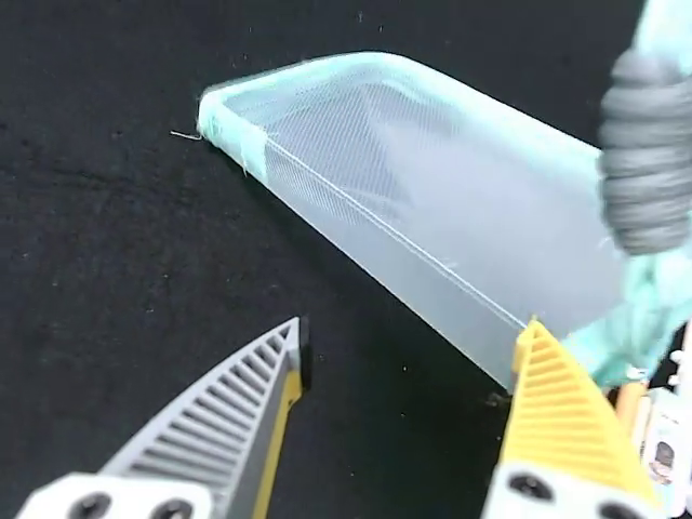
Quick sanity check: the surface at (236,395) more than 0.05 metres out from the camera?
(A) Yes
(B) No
A
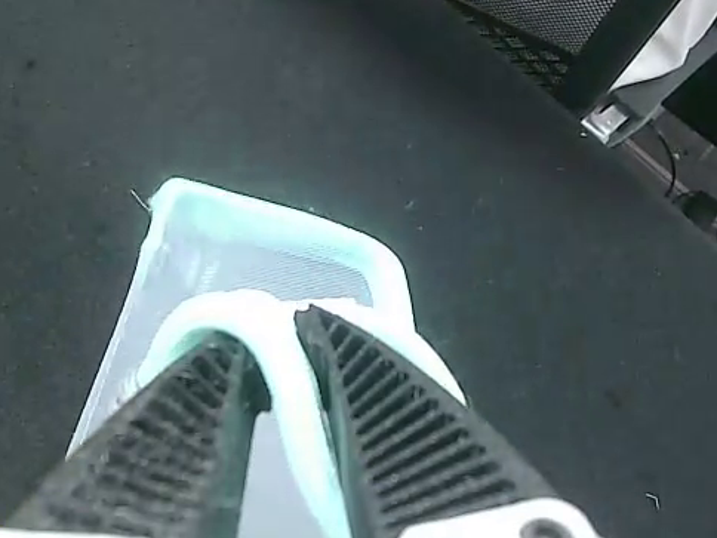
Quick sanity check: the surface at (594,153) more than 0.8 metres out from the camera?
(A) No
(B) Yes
A
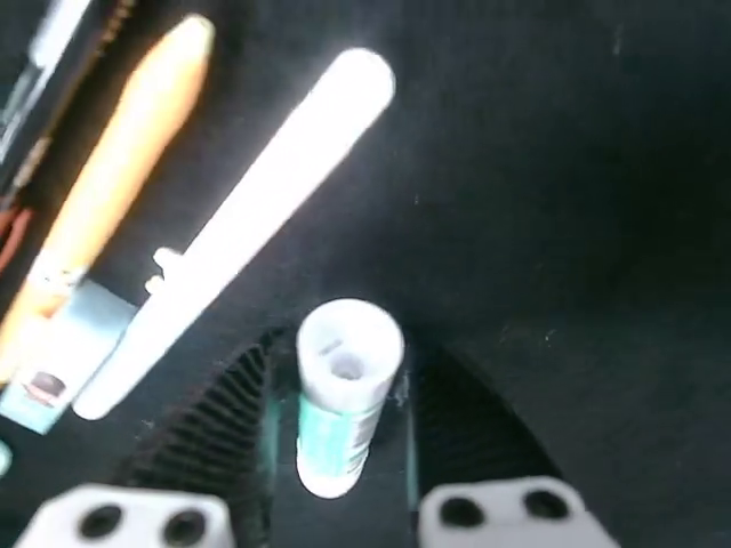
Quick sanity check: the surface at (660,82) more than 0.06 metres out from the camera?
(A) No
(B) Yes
B
